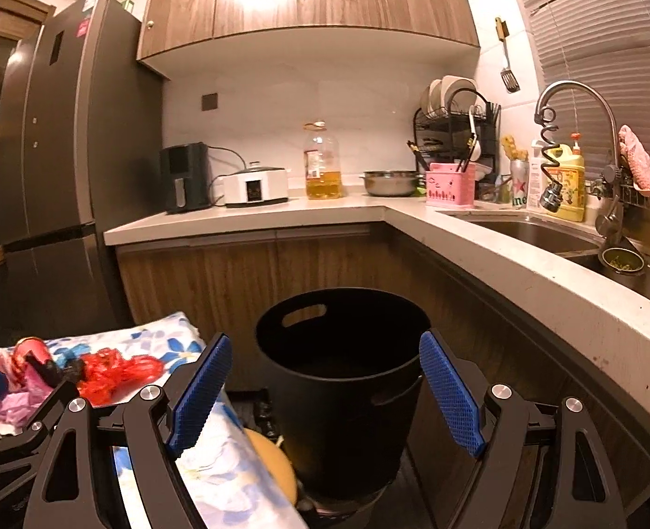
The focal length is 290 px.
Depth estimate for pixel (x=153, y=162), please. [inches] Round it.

45

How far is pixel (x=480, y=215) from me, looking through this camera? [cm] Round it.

72

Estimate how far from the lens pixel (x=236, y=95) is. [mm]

1188

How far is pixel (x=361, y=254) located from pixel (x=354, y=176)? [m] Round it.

0.61

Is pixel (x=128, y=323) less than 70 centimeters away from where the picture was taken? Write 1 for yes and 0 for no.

0

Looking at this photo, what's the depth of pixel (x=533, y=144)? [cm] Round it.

65

